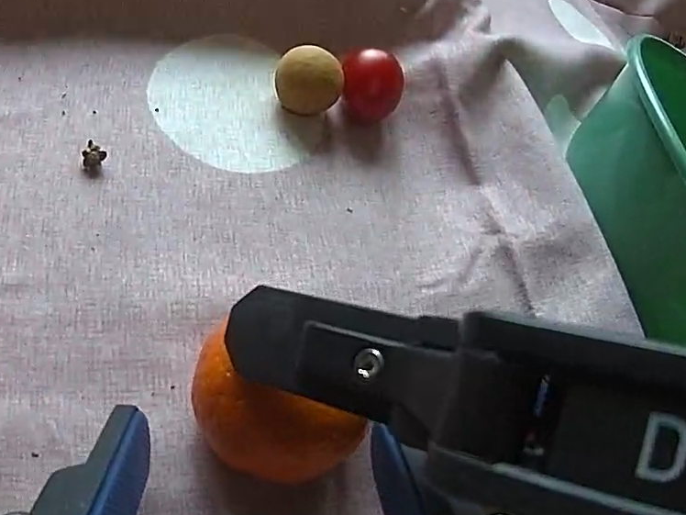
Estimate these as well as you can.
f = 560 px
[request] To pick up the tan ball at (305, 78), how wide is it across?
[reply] 2.5 cm
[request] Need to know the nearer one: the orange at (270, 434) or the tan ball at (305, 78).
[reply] The orange
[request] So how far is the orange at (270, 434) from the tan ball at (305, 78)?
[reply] 13.0 cm
